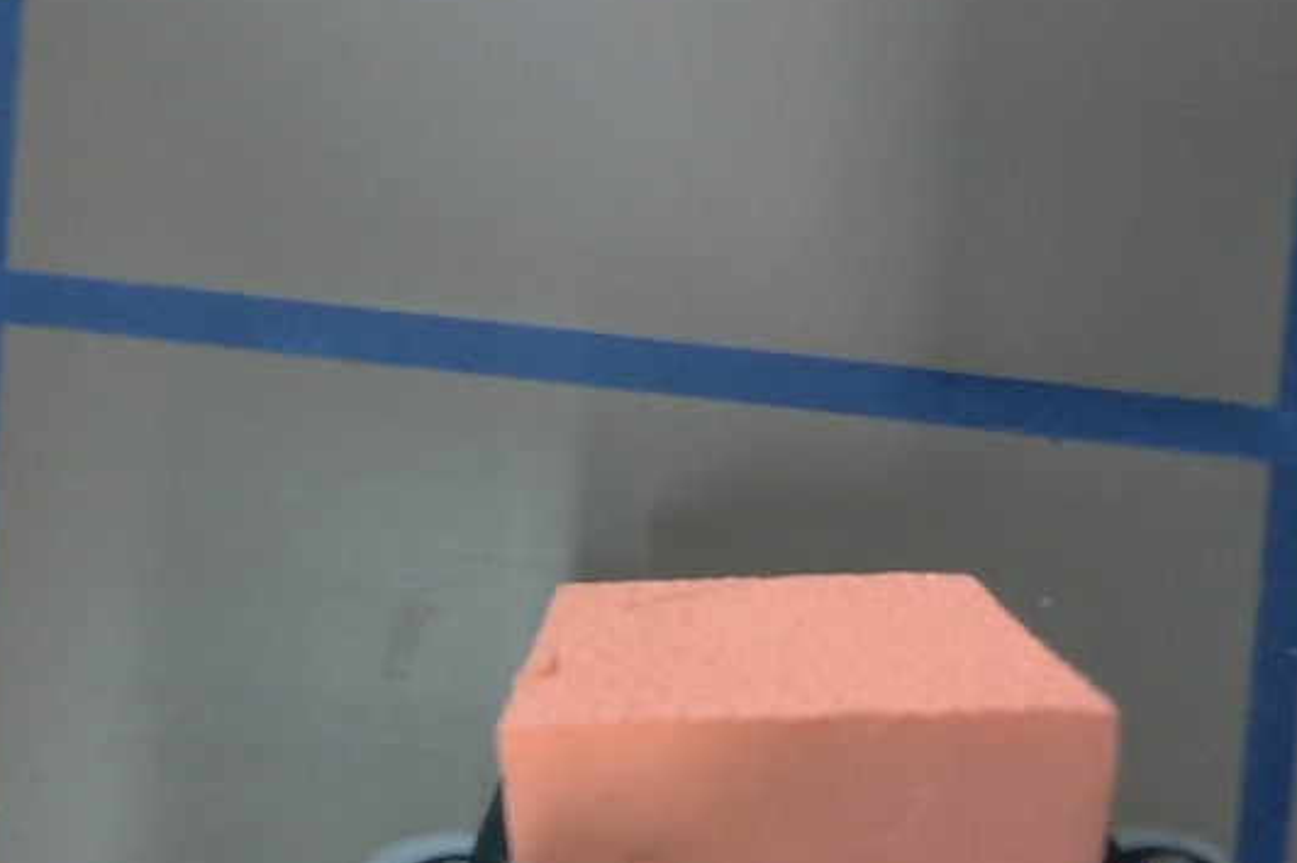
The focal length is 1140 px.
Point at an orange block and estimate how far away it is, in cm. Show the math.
Location: (805, 800)
Opposite edges: (508, 833), (1105, 833)
Span in pixels = 1105 - 508 = 597 px
True span: about 5.5 cm
Distance from the camera = focal length * true span / span in pixels = 1140 * 5.5 / 597 = 10.5 cm
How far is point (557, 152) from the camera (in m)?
0.201
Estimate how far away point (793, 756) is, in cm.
10.3
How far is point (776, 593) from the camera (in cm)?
14.7
